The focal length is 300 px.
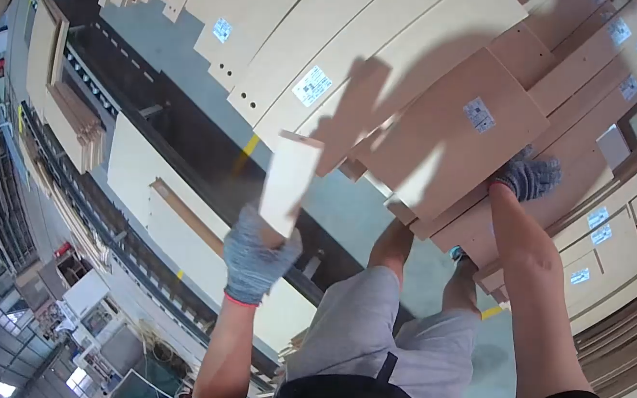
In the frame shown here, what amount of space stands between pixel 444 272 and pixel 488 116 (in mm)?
960

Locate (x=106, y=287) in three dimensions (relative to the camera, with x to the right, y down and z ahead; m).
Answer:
(-2.889, 1.070, 3.104)

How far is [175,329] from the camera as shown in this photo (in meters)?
2.099

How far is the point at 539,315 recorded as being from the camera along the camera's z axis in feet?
0.779

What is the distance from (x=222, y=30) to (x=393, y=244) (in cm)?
77.1

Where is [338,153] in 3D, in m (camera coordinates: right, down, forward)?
(0.034, -0.078, 0.502)

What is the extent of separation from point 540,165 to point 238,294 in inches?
24.17

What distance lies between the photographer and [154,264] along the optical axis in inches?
93.92

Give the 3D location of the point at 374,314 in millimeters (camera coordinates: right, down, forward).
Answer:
(122, 249, 602)

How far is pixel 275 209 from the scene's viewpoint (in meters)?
0.378

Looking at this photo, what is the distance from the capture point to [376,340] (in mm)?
562

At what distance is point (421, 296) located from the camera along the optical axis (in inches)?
52.14

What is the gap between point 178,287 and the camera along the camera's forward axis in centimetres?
229.5

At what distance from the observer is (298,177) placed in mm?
347

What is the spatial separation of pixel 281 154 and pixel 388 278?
512mm

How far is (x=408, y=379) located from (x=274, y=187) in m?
0.453

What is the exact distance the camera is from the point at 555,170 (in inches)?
18.81
